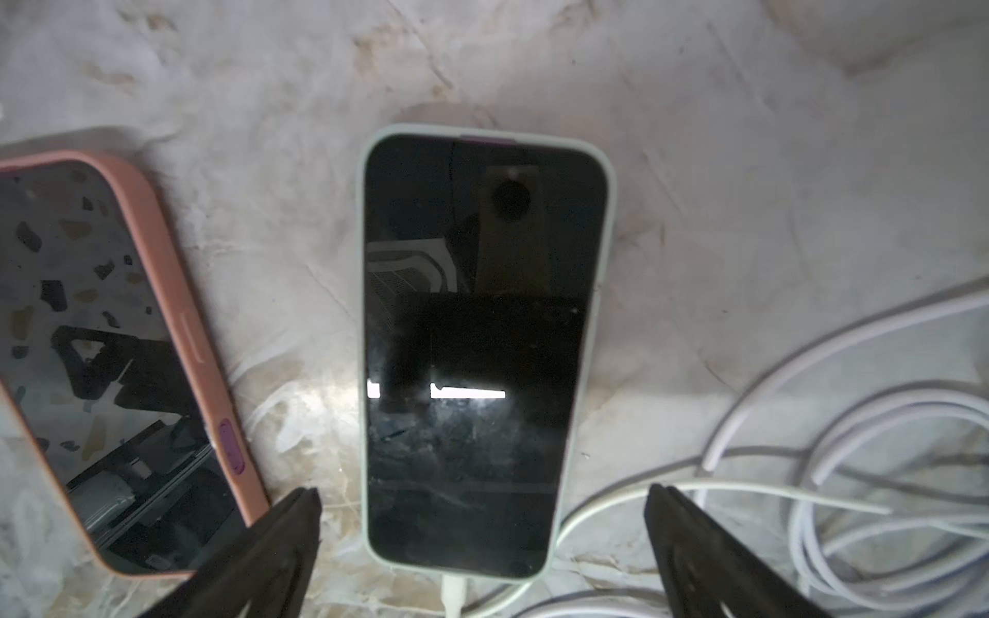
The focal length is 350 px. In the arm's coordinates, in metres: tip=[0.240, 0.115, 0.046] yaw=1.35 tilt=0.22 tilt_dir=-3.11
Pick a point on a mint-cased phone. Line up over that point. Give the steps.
Mint-cased phone: at (482, 348)
Where the gripper would land: (493, 445)
Offset right in the image ≈ -0.005 m
Offset up in the image ≈ 0.034 m
Image right, in the arm's axes = (cos(yaw), sin(yaw)) = (cos(1.35), sin(1.35)) = (0.219, 0.976)
Image up, in the arm's axes = (-sin(yaw), cos(yaw)) = (-0.976, 0.219)
Move = offset right * image right + offset up * image up = -0.005 * (0.219, 0.976) + 0.034 * (-0.976, 0.219) = (-0.034, 0.003) m
Target = tip + move = (0.240, 0.115) + (-0.034, 0.003) = (0.206, 0.118) m
Distance to move = sqrt((-0.034)^2 + 0.003^2) = 0.034 m
Lined up already (within 0.02 m)? 0.034 >= 0.02, so no
